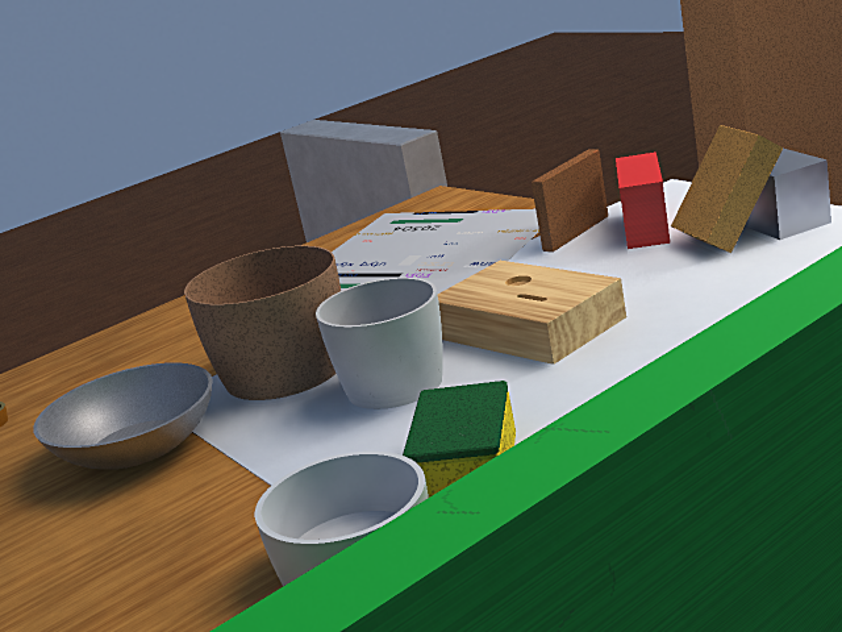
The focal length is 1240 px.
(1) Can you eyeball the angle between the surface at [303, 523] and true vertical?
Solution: ~9°.
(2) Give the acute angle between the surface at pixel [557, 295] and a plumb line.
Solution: ~90°.
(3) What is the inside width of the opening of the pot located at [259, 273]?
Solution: ~11.6 centimeters.
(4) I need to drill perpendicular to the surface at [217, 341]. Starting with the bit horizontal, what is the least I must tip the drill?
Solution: ~5°.
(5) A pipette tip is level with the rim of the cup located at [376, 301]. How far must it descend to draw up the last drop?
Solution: ~6.5 centimeters.
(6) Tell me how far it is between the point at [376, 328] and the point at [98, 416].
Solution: ~24.1 centimeters.
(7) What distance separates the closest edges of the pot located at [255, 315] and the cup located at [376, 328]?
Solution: ~0.7 centimeters.
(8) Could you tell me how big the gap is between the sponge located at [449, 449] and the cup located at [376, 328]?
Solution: ~6.0 centimeters.
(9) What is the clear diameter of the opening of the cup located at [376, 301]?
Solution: ~8.5 centimeters.
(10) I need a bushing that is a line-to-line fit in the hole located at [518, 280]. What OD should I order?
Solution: ~2.1 centimeters.
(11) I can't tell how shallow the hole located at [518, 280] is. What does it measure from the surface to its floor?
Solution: ~0.5 centimeters.
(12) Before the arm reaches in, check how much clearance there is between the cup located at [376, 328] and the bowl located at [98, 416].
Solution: ~8.6 centimeters.
